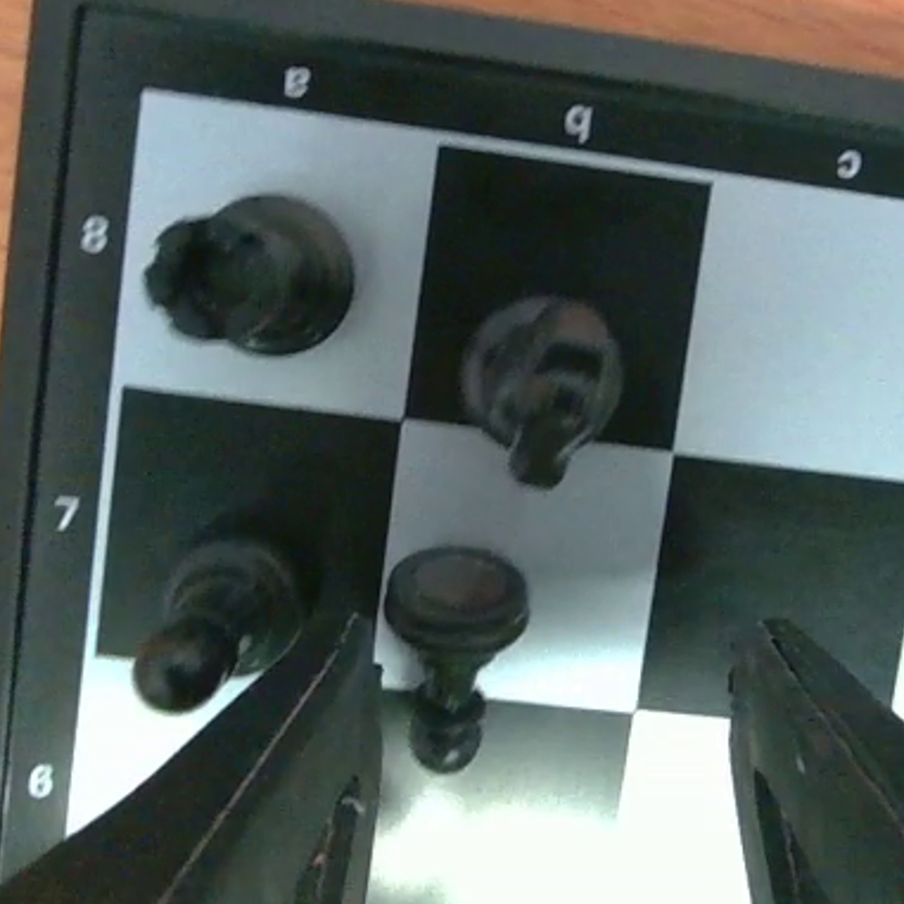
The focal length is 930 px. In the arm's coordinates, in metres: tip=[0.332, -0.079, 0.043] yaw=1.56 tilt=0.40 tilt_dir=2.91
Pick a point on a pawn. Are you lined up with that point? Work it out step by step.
Pawn: pixel (454, 606)
Where the gripper would land: (547, 633)
Gap right in the image ≈ -0.010 m
Gap up in the image ≈ 0.007 m
Image right, in the arm's axes = (cos(yaw), sin(yaw)) = (cos(1.56), sin(1.56)) = (0.011, 1.000)
Image up, in the arm's axes = (-sin(yaw), cos(yaw)) = (-1.000, 0.011)
Move = gap right · image right + gap up · image up = -0.010 · (0.011, 1.000) + 0.007 · (-1.000, 0.011) = (-0.007, -0.010) m
Target = tip + move = (0.332, -0.079) + (-0.007, -0.010) = (0.325, -0.089) m
Distance to move = √((-0.007)² + (-0.010)²) = 0.012 m
Lined up (within 0.02 m)? 0.012 < 0.02, so yes
